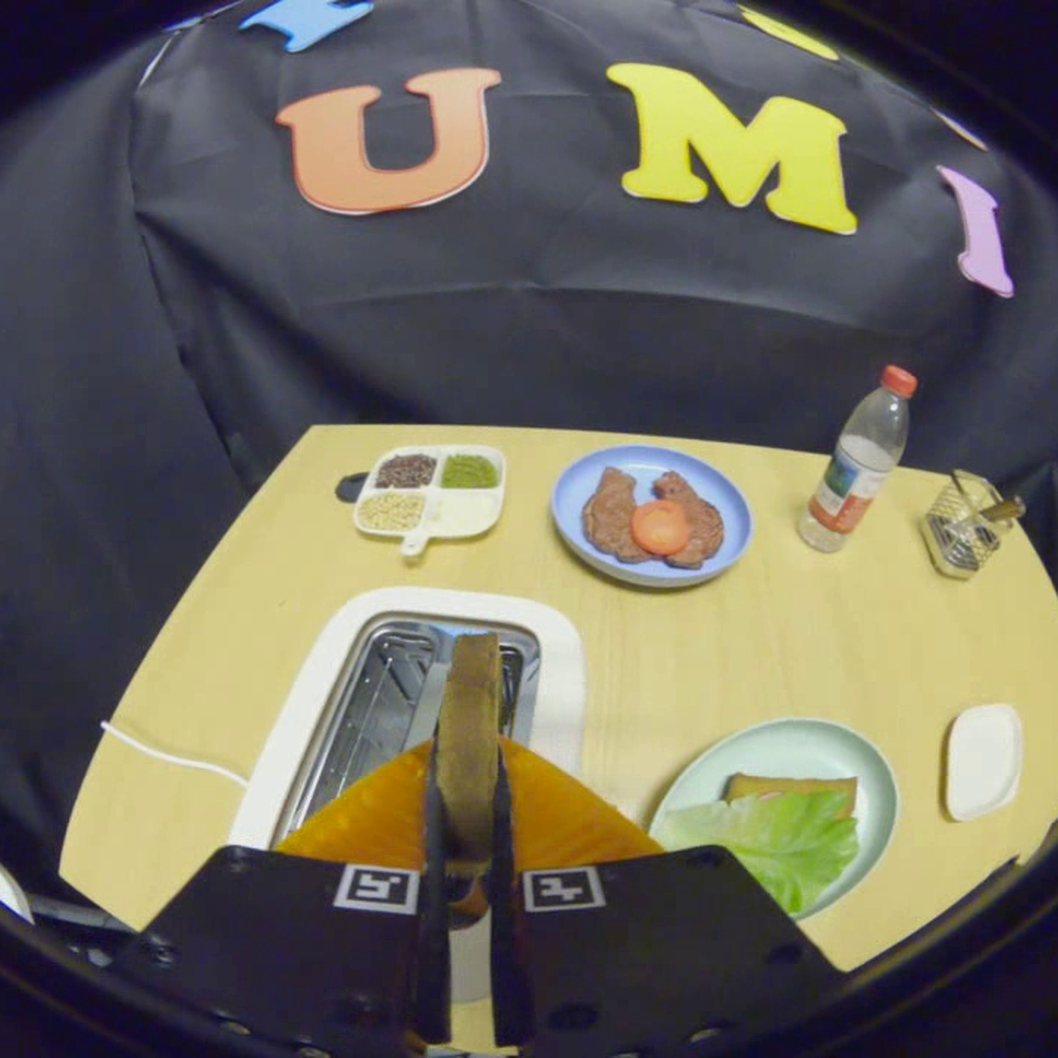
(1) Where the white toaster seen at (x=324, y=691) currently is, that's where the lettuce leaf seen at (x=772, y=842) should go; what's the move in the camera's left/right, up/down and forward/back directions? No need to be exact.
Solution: left by 256 mm, up by 149 mm, back by 5 mm
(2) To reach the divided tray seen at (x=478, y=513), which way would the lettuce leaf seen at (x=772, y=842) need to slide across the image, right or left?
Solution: left
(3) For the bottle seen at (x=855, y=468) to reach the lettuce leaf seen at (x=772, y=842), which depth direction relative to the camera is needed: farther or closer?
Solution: closer
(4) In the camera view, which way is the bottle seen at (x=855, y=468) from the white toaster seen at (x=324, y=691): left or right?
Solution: right
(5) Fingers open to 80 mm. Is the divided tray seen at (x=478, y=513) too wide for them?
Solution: yes
